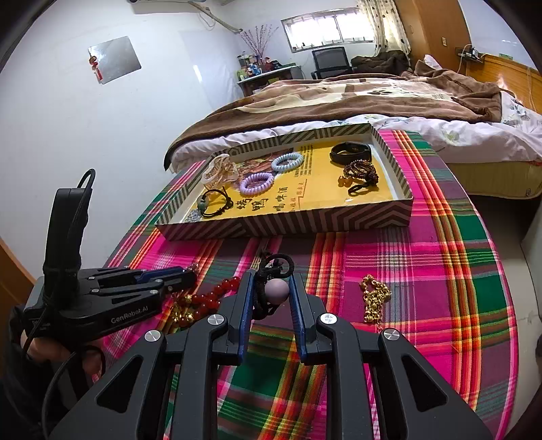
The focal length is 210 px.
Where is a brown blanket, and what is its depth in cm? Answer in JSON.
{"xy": [296, 107], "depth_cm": 83.6}
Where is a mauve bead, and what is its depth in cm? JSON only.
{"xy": [277, 289], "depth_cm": 10.5}
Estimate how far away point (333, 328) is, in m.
0.068
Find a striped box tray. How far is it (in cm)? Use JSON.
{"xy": [388, 213], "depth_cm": 17.1}
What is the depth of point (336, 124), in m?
0.571
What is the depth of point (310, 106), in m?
0.801
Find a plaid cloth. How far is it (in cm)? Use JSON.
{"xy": [441, 268], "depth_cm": 13.3}
